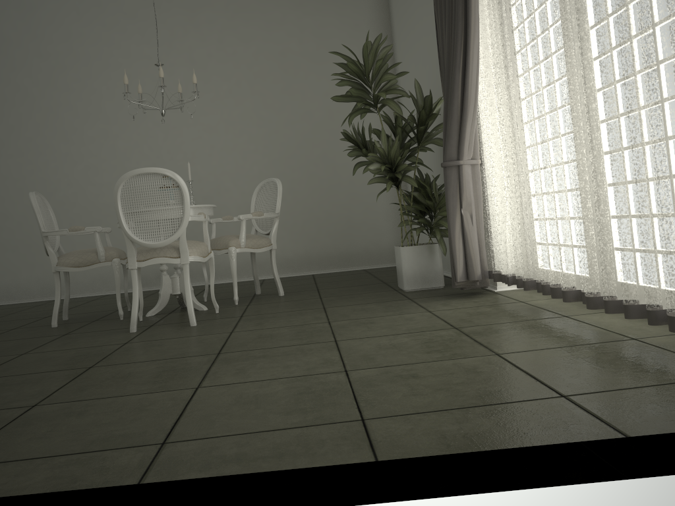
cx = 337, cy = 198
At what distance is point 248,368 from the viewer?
2511 mm

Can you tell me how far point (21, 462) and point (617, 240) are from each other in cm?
223

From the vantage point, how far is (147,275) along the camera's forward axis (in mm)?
6939

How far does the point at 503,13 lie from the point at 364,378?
7.64 feet

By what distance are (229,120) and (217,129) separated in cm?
19

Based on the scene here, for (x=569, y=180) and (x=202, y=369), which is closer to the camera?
(x=202, y=369)

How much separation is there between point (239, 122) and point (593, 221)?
5169 millimetres

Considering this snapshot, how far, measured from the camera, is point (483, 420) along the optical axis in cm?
163

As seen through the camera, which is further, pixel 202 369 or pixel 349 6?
pixel 349 6

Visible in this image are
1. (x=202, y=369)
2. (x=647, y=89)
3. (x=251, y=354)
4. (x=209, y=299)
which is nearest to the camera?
(x=647, y=89)

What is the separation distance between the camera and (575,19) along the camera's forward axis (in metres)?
2.65

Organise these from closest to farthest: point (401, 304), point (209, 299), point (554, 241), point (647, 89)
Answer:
point (647, 89) < point (554, 241) < point (401, 304) < point (209, 299)

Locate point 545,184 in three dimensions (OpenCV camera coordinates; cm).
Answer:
(108, -7, 302)

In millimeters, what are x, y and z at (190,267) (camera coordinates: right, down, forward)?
(-1759, 830, 6980)

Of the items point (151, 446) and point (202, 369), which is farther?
point (202, 369)

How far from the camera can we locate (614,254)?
8.14ft

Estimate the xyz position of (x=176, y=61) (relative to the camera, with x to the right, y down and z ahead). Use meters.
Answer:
(-1.96, -1.66, 7.09)

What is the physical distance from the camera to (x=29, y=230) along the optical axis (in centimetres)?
687

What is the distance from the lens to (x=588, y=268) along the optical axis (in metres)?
2.62

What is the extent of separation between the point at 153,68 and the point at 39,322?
11.4 ft

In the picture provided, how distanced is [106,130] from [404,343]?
5.48 m

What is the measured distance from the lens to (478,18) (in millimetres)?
3587

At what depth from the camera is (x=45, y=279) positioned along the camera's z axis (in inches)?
270
